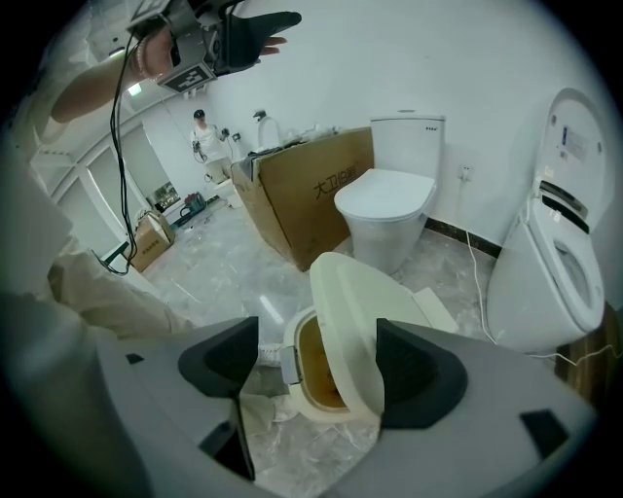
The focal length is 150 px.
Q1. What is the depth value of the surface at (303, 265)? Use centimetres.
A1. ~81.3 cm

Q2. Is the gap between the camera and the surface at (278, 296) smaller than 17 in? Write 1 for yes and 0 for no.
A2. 0

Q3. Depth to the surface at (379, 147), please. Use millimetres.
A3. ~625 mm

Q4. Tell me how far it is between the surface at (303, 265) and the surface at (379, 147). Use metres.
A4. ~0.748 m

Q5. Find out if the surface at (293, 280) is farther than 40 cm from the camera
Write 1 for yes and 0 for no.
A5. 1

